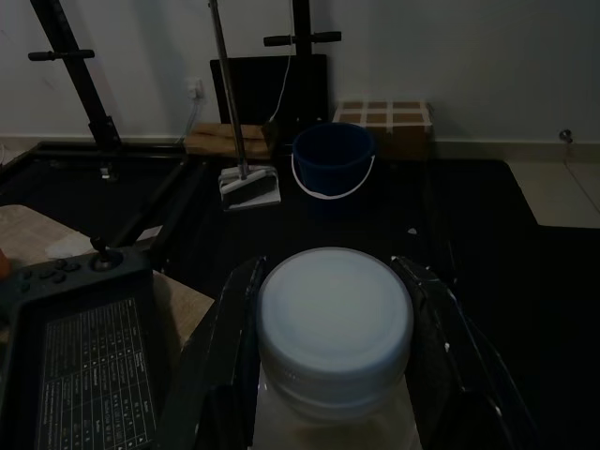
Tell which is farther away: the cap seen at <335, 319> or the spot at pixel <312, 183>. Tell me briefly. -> the spot at pixel <312, 183>
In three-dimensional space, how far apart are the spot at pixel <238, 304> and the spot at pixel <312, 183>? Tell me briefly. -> Close to 1.101 m.
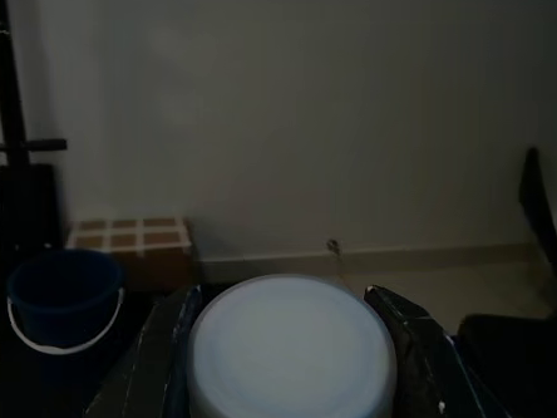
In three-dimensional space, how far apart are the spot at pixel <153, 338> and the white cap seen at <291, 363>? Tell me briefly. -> Close to 0.023 m.
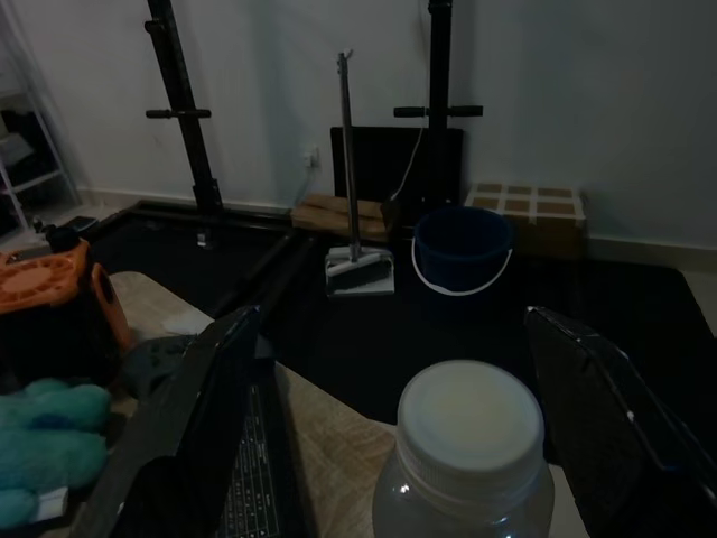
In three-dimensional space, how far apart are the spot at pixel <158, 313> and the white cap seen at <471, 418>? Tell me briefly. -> Close to 0.324 m.
